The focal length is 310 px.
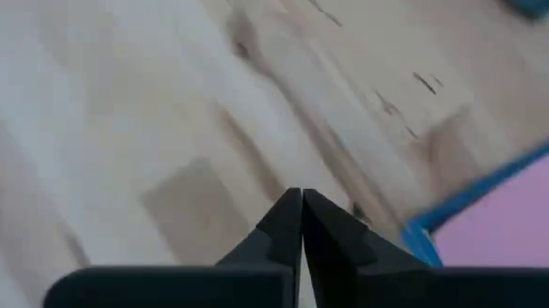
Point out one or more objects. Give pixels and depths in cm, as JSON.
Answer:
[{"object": "pink sheet", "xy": [518, 217], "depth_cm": 14.0}]

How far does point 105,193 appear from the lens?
0.170 m

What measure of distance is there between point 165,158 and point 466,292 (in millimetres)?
156

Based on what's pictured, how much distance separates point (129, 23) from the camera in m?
0.176

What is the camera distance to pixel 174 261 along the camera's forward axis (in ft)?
0.534

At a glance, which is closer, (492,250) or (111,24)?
(492,250)

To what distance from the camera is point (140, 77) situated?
17.3cm

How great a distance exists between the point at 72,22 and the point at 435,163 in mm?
218

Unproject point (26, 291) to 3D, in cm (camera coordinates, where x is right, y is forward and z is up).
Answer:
(-13.9, 17.2, -7.7)

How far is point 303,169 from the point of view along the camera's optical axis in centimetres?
15.8

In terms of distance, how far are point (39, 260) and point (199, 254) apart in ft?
0.308

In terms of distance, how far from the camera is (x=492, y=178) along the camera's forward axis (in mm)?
146

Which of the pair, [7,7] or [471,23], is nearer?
[471,23]

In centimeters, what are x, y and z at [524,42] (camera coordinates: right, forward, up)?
(12.4, 14.9, 5.5)

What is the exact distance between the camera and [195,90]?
0.552 feet

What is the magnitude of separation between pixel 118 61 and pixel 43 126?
59 mm

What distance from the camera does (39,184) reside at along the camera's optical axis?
0.577 ft
